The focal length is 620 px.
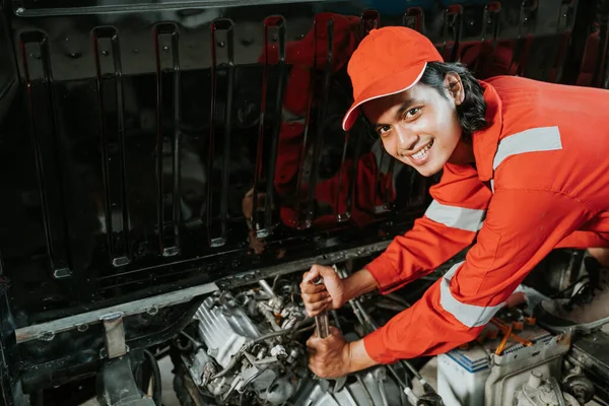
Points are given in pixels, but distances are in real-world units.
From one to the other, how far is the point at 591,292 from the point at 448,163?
84 centimetres

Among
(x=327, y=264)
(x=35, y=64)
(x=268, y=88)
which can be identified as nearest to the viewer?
(x=35, y=64)

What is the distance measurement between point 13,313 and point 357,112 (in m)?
1.20

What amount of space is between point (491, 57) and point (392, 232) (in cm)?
77

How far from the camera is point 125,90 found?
1.71 meters

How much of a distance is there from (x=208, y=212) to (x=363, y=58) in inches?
28.3

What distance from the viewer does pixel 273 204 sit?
2.17 m

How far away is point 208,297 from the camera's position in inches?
85.4

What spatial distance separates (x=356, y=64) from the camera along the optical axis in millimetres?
1790

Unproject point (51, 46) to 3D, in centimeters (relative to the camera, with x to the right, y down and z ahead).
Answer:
(-64, -40, 157)

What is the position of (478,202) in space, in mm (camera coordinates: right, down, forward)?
(641, -2, 2281)

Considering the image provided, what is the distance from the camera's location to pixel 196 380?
7.04 ft

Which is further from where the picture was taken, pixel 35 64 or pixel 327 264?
pixel 327 264

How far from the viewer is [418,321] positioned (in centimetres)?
198

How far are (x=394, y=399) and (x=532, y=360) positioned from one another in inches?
20.5

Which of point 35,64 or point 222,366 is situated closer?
point 35,64

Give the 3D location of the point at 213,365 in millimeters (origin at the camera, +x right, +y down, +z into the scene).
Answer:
(-310, 557, 2117)

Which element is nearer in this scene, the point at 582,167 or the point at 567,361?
the point at 582,167

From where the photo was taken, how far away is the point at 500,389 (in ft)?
7.16

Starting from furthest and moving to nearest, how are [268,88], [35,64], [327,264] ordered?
[327,264]
[268,88]
[35,64]

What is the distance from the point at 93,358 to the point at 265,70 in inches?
41.8

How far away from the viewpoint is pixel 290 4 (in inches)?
70.8

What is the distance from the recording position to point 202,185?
1989 mm
